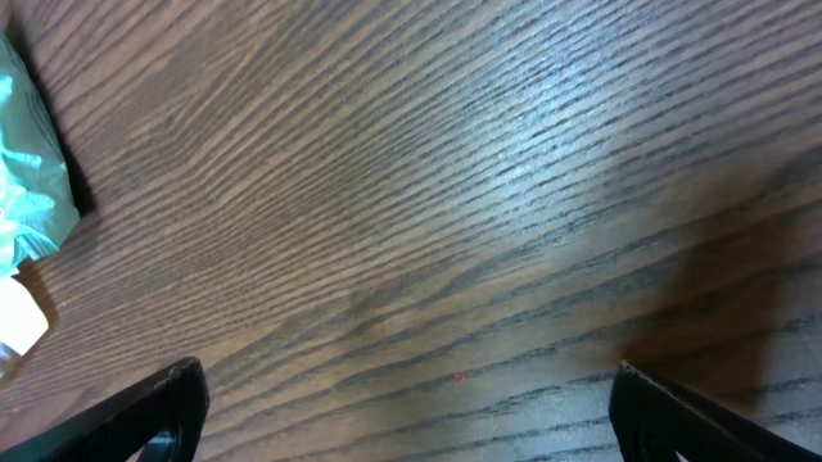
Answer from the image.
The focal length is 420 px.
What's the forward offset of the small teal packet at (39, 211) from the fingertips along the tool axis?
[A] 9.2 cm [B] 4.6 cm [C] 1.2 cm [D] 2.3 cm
[A] 9.2 cm
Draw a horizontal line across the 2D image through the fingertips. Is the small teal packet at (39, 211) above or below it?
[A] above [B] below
[A] above
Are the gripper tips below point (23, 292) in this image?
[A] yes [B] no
[A] yes
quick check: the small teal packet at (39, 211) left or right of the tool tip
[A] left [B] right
[A] left
